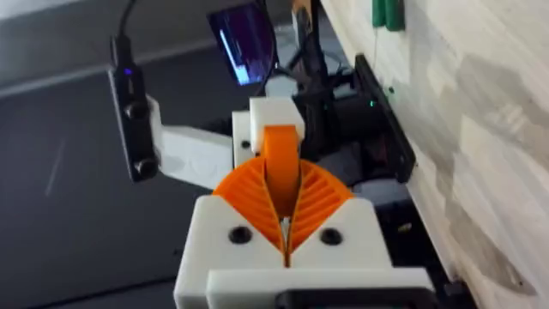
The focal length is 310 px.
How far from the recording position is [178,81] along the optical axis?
3135 millimetres

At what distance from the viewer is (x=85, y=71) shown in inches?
143.59

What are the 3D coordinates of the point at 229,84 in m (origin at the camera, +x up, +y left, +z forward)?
(0.620, 0.461, 2.965)

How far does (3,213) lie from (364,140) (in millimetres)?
2668

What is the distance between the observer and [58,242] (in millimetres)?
1919

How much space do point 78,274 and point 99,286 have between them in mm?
169

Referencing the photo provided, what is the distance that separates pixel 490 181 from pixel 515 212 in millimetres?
28

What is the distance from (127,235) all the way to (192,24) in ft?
8.007

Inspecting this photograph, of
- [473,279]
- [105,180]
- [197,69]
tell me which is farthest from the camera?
[197,69]

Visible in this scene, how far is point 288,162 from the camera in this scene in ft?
0.609

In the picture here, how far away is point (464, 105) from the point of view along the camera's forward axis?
0.803 feet

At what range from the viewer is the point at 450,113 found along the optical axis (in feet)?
0.879

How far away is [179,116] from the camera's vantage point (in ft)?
9.028

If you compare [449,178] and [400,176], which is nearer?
[449,178]

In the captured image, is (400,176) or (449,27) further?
(400,176)

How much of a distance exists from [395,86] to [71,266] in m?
2.055

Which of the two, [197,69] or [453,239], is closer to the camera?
[453,239]

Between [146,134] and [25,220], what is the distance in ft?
7.842

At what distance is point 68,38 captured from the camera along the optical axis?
11.419 ft

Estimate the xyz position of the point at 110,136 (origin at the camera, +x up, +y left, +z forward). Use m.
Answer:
(0.115, 1.461, 2.727)

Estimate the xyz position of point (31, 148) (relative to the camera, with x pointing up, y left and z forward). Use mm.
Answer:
(17, 2099, 2661)

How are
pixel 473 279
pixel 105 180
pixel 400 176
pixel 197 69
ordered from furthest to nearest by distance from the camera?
pixel 197 69, pixel 105 180, pixel 400 176, pixel 473 279

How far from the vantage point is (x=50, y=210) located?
2.132 meters
